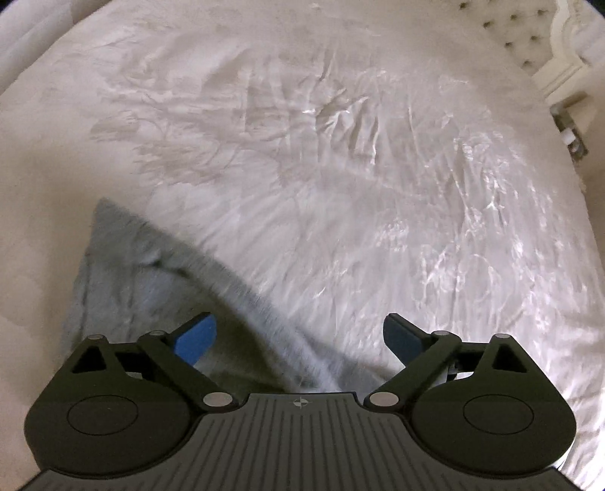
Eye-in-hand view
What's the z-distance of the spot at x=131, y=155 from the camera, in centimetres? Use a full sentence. The spot at x=131, y=155 lies at roughly 20.9 cm from the camera.
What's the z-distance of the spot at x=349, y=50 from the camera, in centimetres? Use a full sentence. The spot at x=349, y=50 lies at roughly 40.0 cm from the camera.
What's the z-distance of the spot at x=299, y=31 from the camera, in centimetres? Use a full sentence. The spot at x=299, y=31 lies at roughly 37.3 cm from the camera.
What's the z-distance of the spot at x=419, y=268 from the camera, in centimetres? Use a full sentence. The spot at x=419, y=268 lies at roughly 29.5 cm from the camera.
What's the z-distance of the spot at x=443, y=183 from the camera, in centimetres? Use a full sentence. The spot at x=443, y=183 lies at roughly 34.5 cm from the camera.
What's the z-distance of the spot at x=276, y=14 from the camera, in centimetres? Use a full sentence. The spot at x=276, y=14 lies at roughly 37.2 cm from the camera.
